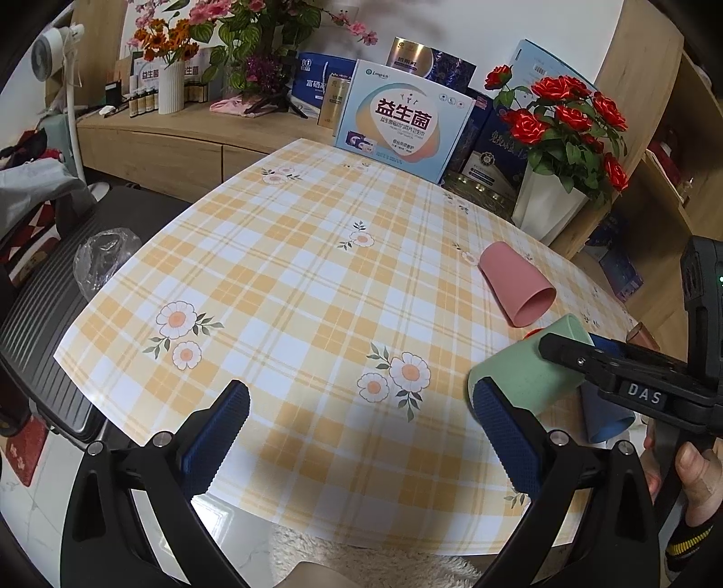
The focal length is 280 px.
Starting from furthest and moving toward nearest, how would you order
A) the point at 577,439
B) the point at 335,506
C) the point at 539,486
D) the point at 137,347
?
the point at 577,439, the point at 137,347, the point at 335,506, the point at 539,486

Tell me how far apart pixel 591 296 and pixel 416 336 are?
0.523m

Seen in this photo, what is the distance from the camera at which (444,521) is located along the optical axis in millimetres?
158

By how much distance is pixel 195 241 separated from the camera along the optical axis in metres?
0.266

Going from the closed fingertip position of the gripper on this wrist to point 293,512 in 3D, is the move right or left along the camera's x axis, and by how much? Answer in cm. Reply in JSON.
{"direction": "left", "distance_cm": 4.5}

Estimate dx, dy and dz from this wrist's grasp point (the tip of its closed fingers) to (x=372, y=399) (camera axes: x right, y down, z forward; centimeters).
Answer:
(1.0, 4.4, 8.4)

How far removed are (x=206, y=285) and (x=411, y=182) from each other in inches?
16.75

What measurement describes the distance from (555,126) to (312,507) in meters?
0.634

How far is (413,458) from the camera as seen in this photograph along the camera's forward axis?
189 millimetres

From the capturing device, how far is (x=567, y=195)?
0.438 metres

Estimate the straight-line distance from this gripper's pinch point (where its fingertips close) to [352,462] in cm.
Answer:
9.5

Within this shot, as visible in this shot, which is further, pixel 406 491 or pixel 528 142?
pixel 528 142

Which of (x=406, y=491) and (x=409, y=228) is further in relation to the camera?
(x=409, y=228)

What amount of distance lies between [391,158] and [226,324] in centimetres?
55.5

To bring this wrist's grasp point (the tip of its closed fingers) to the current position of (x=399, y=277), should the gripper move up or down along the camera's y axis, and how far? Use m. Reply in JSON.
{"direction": "up", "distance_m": 0.061}

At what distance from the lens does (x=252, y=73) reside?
0.606 m

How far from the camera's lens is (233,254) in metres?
0.268

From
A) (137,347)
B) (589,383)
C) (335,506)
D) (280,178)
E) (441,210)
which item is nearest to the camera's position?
(335,506)

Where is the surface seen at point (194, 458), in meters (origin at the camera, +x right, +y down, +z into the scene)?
(-0.049, 0.047, 0.062)

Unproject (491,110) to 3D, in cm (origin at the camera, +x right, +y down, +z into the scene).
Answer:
(35.8, -51.5, 56.2)

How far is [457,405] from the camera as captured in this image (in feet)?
0.752

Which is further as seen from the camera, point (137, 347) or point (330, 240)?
point (330, 240)

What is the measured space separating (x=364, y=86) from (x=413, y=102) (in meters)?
0.115

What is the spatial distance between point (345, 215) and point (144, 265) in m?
0.259

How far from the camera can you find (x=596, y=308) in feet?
1.479

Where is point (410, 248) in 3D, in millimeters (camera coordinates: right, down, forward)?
(65, -68, 356)

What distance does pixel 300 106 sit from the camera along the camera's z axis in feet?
2.344
